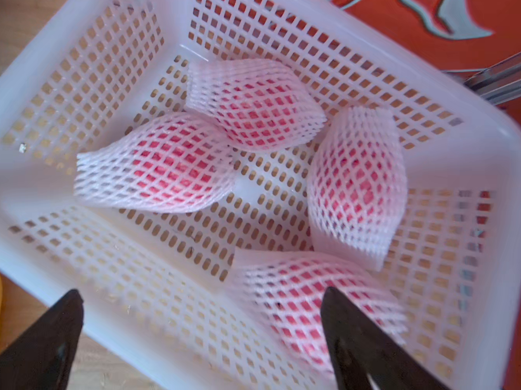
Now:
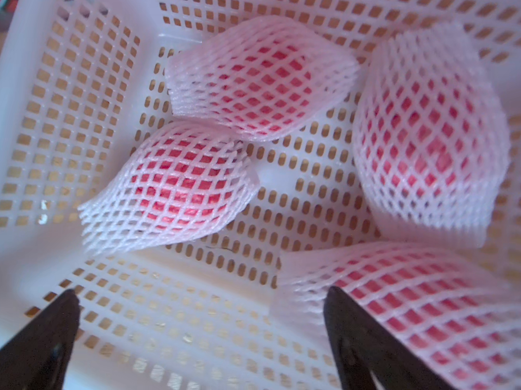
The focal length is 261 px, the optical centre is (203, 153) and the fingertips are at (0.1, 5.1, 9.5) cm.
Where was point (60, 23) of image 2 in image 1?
[111, 8]
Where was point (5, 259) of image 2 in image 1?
out of view
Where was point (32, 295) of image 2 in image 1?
[16, 217]
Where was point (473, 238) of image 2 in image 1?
[375, 262]
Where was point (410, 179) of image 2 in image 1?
[345, 205]
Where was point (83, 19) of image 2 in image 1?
[127, 14]
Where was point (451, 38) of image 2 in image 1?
[385, 119]
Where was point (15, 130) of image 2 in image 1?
[53, 66]
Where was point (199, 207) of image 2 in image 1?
[183, 189]
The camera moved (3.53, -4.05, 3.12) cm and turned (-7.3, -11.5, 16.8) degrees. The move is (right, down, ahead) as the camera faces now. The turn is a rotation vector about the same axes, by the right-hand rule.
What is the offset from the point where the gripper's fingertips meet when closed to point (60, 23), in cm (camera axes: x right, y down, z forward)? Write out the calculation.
In image 1: (111, 8)
Lens distortion: small, but non-square pixels can throw off triangulation
Depth ≈ 17.4 cm
Right of the camera ≈ -9.5 cm
Down from the camera ≈ -8.1 cm
Offset = (right, down, depth) - fingertips = (-9.5, -8.1, 17.4) - (0.1, 5.1, 9.5) = (-9.6, -13.2, 7.9) cm
Between the fingers? no
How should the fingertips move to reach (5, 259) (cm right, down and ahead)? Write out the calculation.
In image 1: out of view, so can't triangulate
Depth ≈ 16.8 cm
Right of the camera ≈ -12.8 cm
Down from the camera ≈ 6.4 cm
Offset = (right, down, depth) - fingertips = (-12.8, 6.4, 16.8) - (0.1, 5.1, 9.5) = (-12.9, 1.3, 7.3) cm
Between the fingers? no
